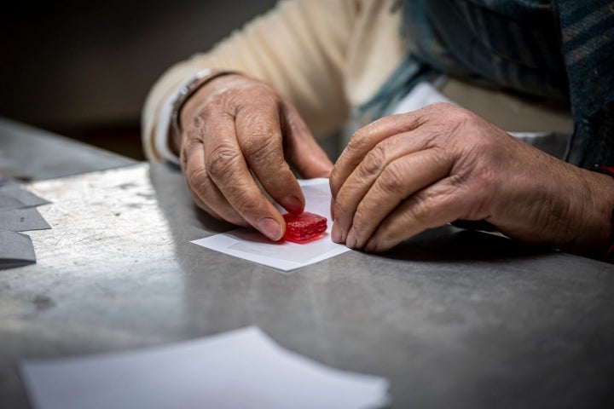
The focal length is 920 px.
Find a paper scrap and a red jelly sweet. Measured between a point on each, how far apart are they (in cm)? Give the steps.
Paper scrap: pixel (282, 250), depth ≈ 55.5 cm
Red jelly sweet: pixel (304, 227), depth ≈ 56.7 cm
Offset in the image plane ≈ 1.9 cm
Depth offset = 56.7 − 55.5 = 1.2 cm
Total distance = √(offset in the image plane² + depth offset²) = √(1.9² + 1.2²) = 2.2 cm
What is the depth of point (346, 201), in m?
0.545
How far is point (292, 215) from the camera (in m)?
0.592
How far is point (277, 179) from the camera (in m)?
0.575
